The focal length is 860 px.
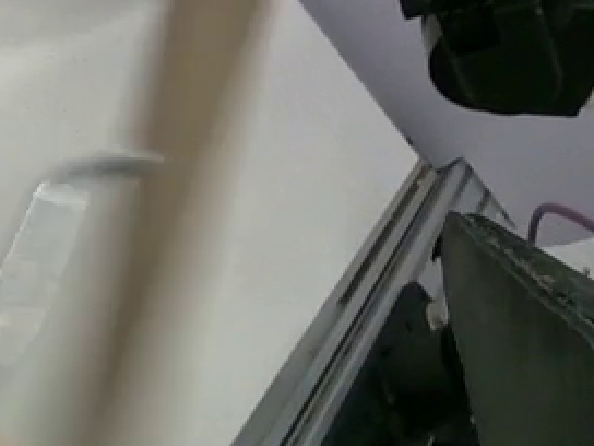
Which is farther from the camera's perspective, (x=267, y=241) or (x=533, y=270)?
(x=267, y=241)

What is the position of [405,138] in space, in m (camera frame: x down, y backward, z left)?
(-0.086, -0.865, -0.108)

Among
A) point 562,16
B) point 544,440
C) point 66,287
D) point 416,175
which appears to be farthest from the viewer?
point 416,175

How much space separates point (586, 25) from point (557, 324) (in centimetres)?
22.6

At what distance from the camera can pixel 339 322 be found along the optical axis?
0.631 meters

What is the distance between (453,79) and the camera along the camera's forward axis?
31.1 cm

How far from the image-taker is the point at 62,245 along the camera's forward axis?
0.481 meters

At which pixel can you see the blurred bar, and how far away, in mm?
(191, 38), 143 mm

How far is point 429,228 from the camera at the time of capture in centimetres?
76.8

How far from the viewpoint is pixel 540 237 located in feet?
2.867

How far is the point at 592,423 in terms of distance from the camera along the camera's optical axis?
92mm

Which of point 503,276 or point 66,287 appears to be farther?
point 66,287

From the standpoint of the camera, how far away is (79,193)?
0.505 metres

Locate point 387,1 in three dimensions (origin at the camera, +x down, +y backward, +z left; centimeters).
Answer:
(-20.9, -79.6, -8.5)

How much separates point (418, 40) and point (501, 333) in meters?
0.719

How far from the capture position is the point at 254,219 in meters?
0.611

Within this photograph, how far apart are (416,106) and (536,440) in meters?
0.758

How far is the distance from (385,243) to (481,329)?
1.938 feet
